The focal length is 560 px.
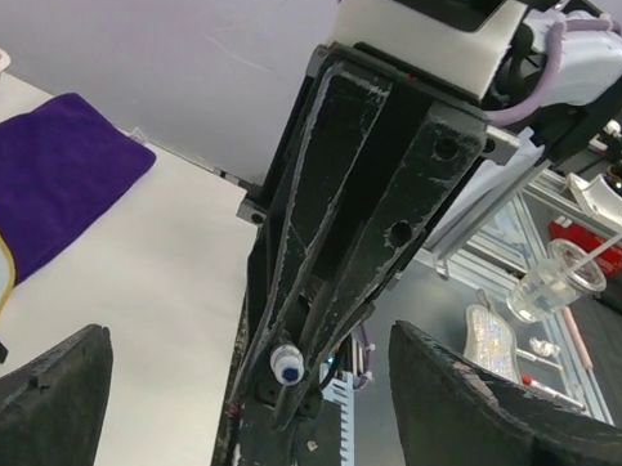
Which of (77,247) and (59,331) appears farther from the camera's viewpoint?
(77,247)

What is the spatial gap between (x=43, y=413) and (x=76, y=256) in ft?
1.611

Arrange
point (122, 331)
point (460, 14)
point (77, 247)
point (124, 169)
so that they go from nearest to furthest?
point (460, 14)
point (122, 331)
point (77, 247)
point (124, 169)

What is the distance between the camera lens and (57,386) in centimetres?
10.0

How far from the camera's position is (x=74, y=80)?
761 millimetres

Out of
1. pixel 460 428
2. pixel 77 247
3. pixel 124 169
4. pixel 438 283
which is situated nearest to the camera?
pixel 460 428

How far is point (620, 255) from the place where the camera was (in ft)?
10.680

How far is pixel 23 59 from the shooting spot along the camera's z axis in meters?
0.741

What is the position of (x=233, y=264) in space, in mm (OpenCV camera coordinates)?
(-95, 38, 666)

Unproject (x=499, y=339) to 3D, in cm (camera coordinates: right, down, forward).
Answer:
(26.4, 15.2, 81.1)

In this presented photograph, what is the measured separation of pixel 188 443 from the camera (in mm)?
477

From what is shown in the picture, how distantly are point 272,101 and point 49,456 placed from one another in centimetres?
71.8

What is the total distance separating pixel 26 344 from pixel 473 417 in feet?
1.516

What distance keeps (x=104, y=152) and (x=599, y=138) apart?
45.78 inches

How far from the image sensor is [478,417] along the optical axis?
0.086 meters

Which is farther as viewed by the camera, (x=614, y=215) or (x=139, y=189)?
(x=614, y=215)

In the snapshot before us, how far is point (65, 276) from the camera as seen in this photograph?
0.524 meters

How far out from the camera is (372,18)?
0.190 meters

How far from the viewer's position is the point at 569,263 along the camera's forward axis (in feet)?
2.923

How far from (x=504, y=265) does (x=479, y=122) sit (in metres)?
0.889

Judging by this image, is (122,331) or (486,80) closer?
(486,80)

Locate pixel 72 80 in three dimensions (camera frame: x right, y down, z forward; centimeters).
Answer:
(-33.6, -21.5, 76.1)

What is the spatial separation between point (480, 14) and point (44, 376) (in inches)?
6.21
